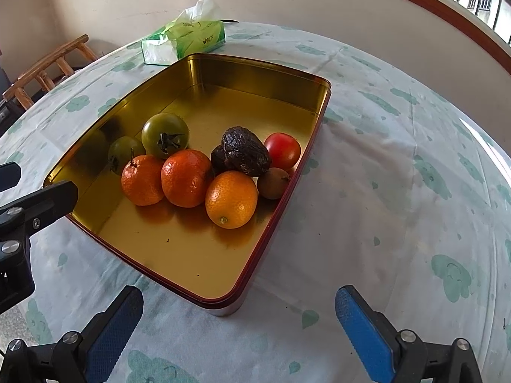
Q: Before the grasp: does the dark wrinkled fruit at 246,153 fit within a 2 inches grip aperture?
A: yes
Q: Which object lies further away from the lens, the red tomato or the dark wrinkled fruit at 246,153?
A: the red tomato
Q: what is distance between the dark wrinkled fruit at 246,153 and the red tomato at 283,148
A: 1.8 inches
